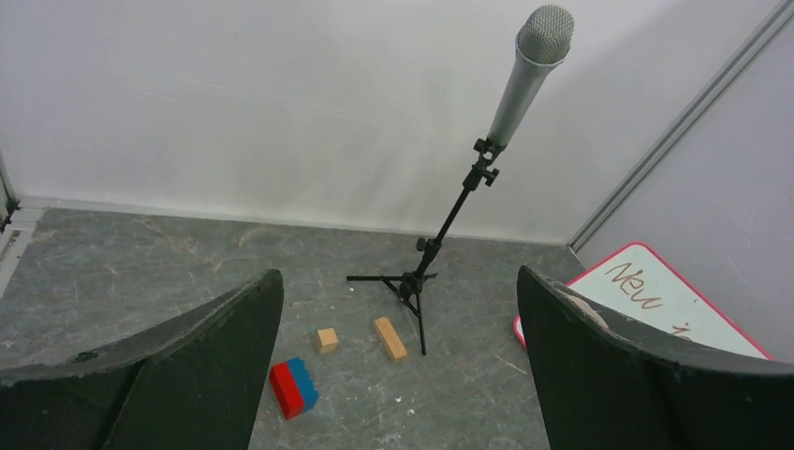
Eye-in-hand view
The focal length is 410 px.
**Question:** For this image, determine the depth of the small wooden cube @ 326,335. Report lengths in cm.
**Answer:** Roughly 59.7 centimeters.

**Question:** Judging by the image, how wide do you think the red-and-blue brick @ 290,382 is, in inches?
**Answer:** I'd say 1.9 inches.

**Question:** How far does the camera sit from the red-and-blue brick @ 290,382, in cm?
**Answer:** Close to 52.3 centimeters.

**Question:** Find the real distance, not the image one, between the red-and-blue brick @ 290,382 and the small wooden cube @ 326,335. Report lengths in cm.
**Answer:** About 9.1 centimeters.

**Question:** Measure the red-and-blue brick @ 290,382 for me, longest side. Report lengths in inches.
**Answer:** I'd say 2.7 inches.

